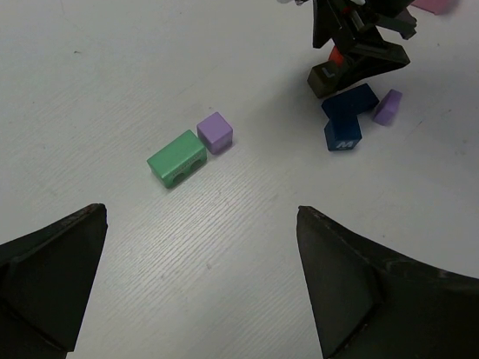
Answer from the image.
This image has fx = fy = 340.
### Shifting the gripper to the camera's right: is that moving closer to the blue cube located at (342,131)? Return JSON.
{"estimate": "yes"}

### If the blue cube located at (342,131) switched sides relative to the gripper, would it end up on the camera's right? Return JSON.
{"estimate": "no"}

